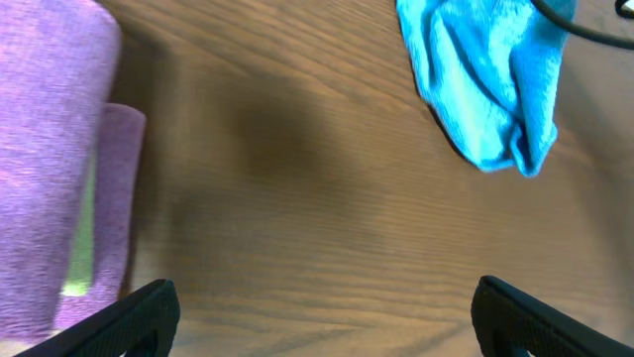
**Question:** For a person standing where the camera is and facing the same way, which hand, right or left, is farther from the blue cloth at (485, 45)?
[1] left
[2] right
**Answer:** 1

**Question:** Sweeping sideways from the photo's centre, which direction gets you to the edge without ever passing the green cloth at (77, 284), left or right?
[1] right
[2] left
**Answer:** 1

